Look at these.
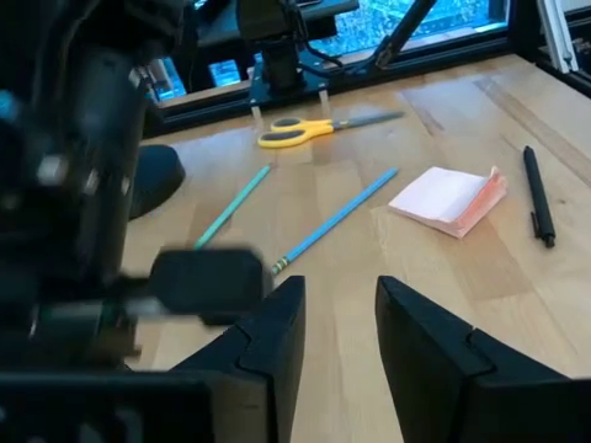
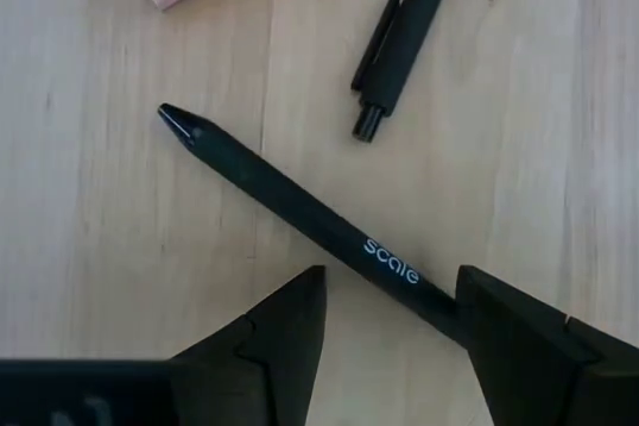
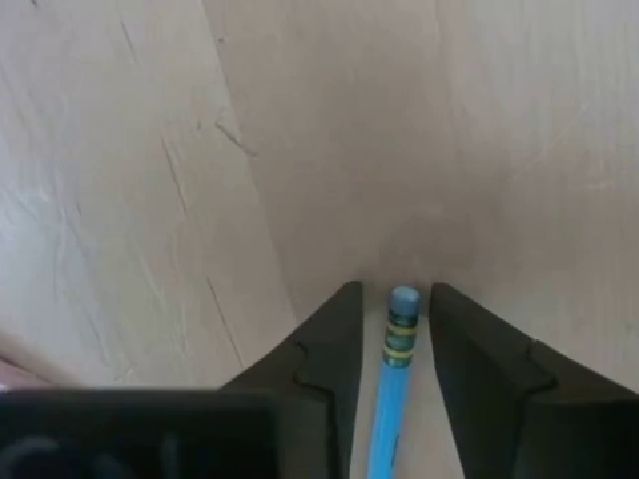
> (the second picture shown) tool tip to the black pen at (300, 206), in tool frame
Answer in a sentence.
Expressed in the hand's own frame, the displacement to the black pen at (300, 206) is 0.021 m to the left, 0.025 m up and 0.006 m back.
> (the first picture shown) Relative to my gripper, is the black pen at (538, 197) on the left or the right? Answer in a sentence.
Relative to the gripper, the black pen at (538, 197) is on the right.
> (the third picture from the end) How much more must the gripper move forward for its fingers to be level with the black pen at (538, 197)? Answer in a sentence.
In the gripper's forward direction, the gap from the tips to the black pen at (538, 197) measures 0.229 m.
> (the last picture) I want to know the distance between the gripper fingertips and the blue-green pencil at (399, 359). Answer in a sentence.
Measured at the fingertips, my distance to the blue-green pencil at (399, 359) is 0.012 m.
